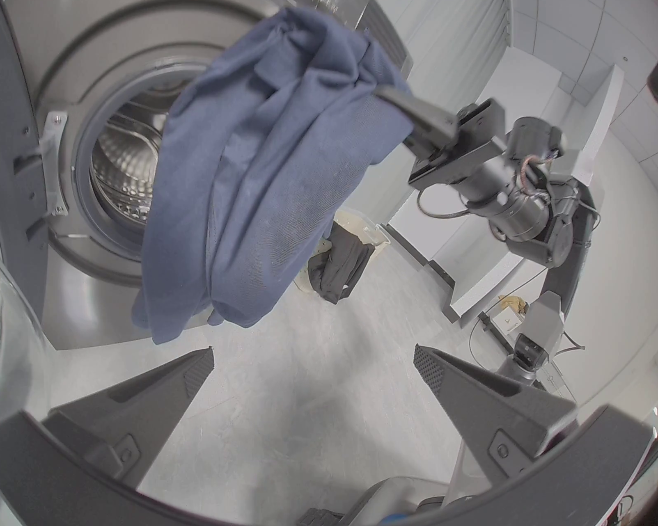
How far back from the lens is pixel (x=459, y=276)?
7.9 ft.

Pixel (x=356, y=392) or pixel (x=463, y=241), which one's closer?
Pixel (x=356, y=392).

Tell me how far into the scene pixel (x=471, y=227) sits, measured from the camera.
7.1 ft.

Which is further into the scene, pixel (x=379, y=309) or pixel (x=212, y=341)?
Pixel (x=379, y=309).

